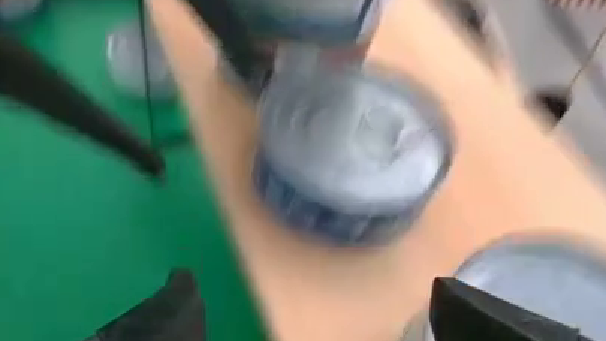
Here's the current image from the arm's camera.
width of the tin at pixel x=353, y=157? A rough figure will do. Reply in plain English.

My estimate is 8 centimeters.

